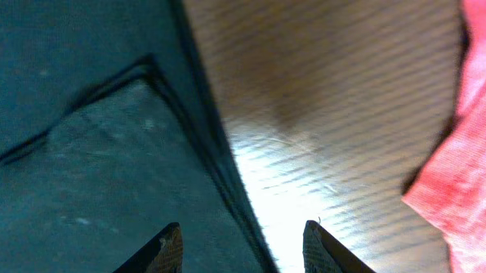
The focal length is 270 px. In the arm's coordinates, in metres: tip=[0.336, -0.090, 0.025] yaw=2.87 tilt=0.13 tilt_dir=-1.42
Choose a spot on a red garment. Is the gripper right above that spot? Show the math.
Red garment: at (454, 195)
Going straight down, the gripper lands at: (245, 193)
Gap right in the image ≈ 0.090 m
Gap up in the image ≈ 0.007 m
Image right, in the arm's axes = (cos(yaw), sin(yaw)) = (cos(2.87), sin(2.87)) = (-0.963, 0.268)
Image up, in the arm's axes = (-sin(yaw), cos(yaw)) = (-0.268, -0.963)
Move = gap right · image right + gap up · image up = 0.090 · (-0.963, 0.268) + 0.007 · (-0.268, -0.963) = (-0.089, 0.017) m
Goal = tip + move = (0.336, -0.090) + (-0.089, 0.017) = (0.247, -0.073) m
Distance to move = √((-0.089)² + 0.017²) = 0.091 m
Lined up (within 0.02 m)? 0.091 ≥ 0.02, so no
